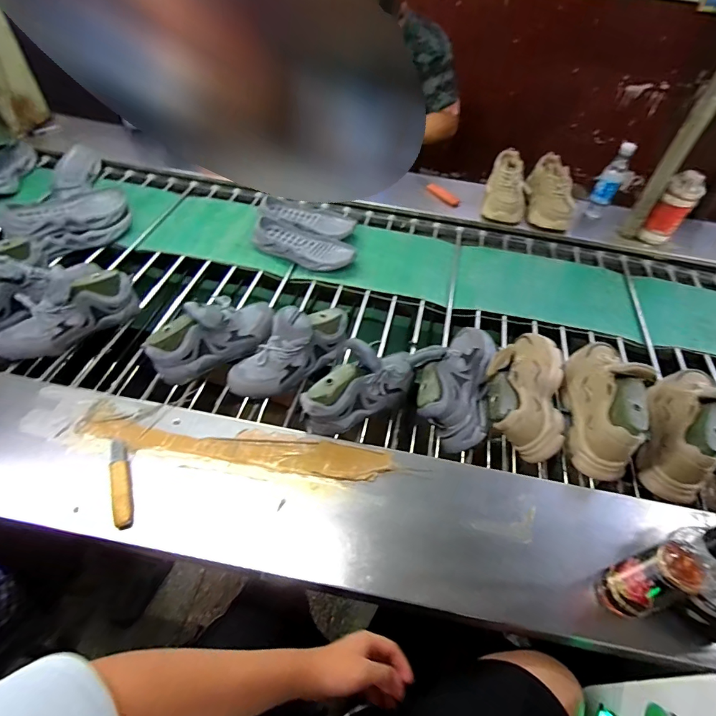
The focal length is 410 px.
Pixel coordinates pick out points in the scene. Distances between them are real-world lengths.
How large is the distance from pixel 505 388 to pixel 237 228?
2.721 feet

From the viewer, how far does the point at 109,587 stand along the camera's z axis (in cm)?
97.8

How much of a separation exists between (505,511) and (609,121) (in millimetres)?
2364

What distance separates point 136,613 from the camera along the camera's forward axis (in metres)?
1.073

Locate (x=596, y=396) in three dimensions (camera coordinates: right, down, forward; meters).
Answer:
(0.448, 0.074, 0.745)

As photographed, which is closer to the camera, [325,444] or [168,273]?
[325,444]

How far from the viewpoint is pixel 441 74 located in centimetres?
143.1

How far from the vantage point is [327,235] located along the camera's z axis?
1138 mm

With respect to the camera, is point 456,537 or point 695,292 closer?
point 456,537

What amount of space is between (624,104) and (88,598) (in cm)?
291.0

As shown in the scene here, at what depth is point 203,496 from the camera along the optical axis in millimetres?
641

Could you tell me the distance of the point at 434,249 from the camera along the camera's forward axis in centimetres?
117.1

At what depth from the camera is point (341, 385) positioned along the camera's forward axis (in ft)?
2.319

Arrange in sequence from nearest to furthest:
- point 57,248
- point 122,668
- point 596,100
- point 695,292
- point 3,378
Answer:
1. point 122,668
2. point 3,378
3. point 57,248
4. point 695,292
5. point 596,100

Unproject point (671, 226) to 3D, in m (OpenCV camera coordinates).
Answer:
(0.905, -0.373, 1.168)

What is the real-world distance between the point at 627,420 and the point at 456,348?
0.320 metres

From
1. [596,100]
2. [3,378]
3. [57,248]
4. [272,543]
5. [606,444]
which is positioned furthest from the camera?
[596,100]

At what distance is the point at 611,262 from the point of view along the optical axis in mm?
1191

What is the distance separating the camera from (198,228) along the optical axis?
3.779 feet

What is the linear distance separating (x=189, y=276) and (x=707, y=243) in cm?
152.8

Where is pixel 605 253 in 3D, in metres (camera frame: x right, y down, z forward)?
(0.733, -0.303, 1.201)

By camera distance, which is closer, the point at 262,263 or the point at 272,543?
the point at 272,543

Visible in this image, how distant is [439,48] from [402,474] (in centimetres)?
140.2
